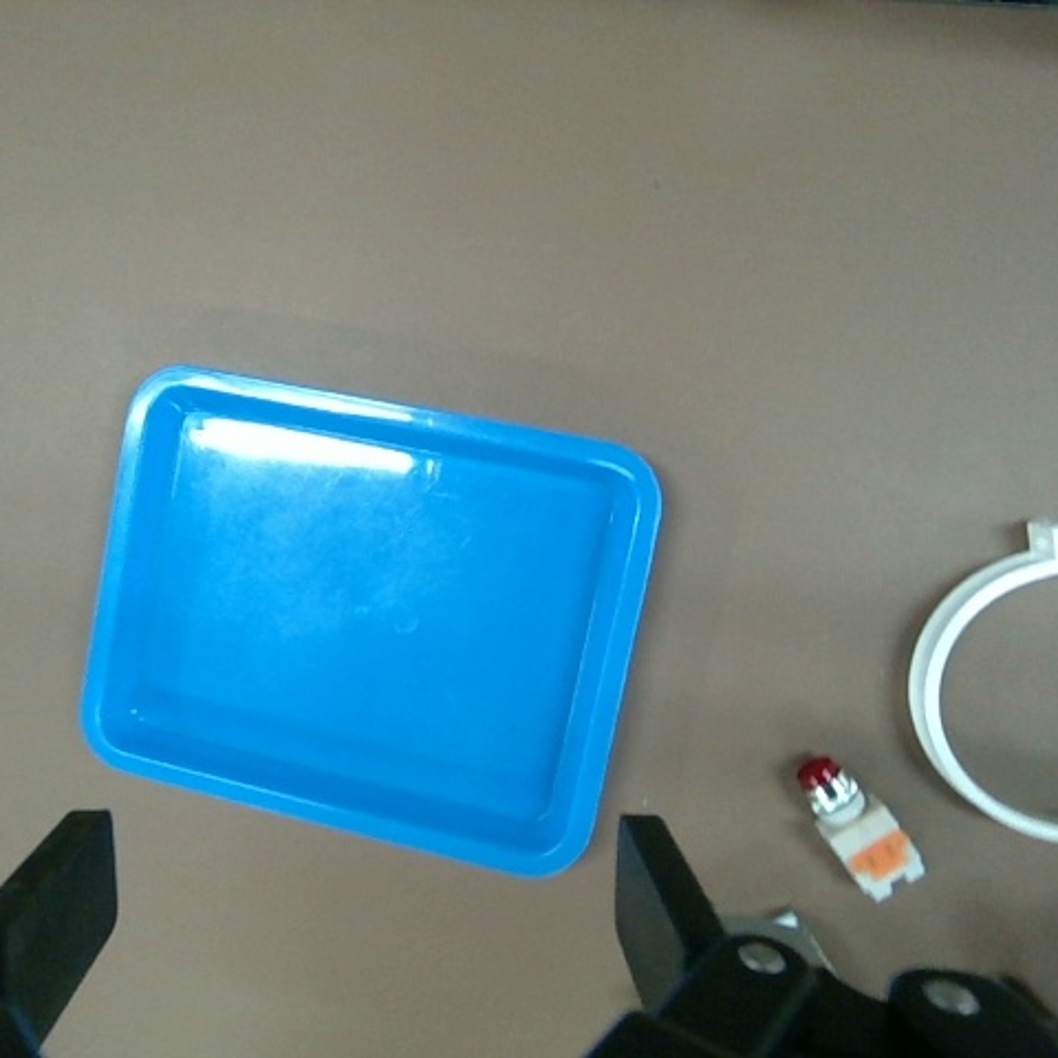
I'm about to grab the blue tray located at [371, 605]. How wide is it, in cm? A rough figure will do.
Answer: Around 33 centimeters, I'd say.
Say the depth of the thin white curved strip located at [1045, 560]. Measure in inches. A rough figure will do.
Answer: Its depth is about 19 inches.
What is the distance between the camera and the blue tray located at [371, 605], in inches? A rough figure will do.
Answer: Depth: 22 inches.
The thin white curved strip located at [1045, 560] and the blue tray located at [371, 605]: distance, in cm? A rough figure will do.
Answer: Best guess: 39 centimeters.
